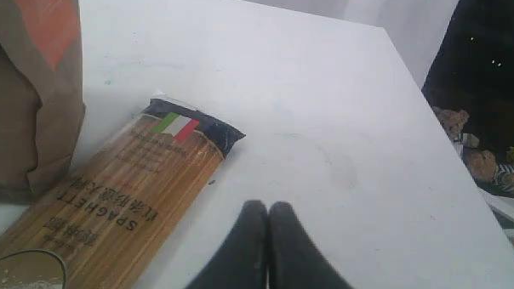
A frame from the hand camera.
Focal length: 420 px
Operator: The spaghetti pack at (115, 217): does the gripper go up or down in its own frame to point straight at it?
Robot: down
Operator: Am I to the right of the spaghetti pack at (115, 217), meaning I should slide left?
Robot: yes
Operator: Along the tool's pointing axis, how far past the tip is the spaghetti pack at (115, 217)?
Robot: 5.1 in
